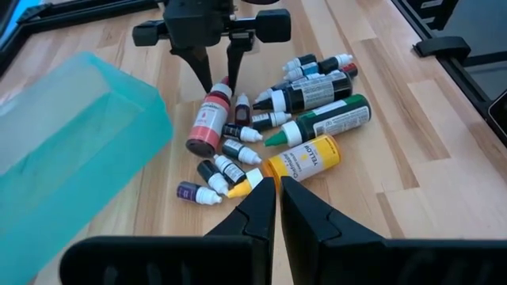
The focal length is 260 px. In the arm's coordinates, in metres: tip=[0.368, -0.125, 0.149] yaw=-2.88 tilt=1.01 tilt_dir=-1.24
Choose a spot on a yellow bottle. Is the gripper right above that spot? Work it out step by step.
Yellow bottle: pixel (310, 157)
Going straight down, the gripper lands at: (287, 269)
Offset right in the picture ≈ 0.031 m
Offset up in the picture ≈ 0.092 m
Picture right, in the arm's axes = (cos(yaw), sin(yaw)) = (cos(-2.88), sin(-2.88)) = (-0.966, -0.259)
Picture up, in the arm's axes = (-sin(yaw), cos(yaw)) = (0.259, -0.966)
Move = offset right × picture right + offset up × picture up = 0.031 × (-0.966, -0.259) + 0.092 × (0.259, -0.966) = (-0.006, -0.097) m
New position = tip + move = (0.368, -0.125) + (-0.006, -0.097) = (0.362, -0.222) m
Distance to move = √((-0.006)² + (-0.097)²) = 0.097 m
Lined up (within 0.02 m)? 0.097 ≥ 0.02, so no
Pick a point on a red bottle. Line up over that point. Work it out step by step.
Red bottle: pixel (203, 141)
Going straight down, the gripper lands at: (287, 269)
Offset right in the picture ≈ -0.082 m
Offset up in the picture ≈ 0.126 m
Picture right, in the arm's axes = (cos(yaw), sin(yaw)) = (cos(-2.88), sin(-2.88)) = (-0.966, -0.259)
Picture up, in the arm's axes = (-sin(yaw), cos(yaw)) = (0.259, -0.966)
Move = offset right × picture right + offset up × picture up = -0.082 × (-0.966, -0.259) + 0.126 × (0.259, -0.966) = (0.112, -0.100) m
New position = tip + move = (0.368, -0.125) + (0.112, -0.100) = (0.480, -0.225) m
Distance to move = √(0.112² + (-0.100)²) = 0.150 m
Already lined up (within 0.02 m)? 0.150 ≥ 0.02, so no
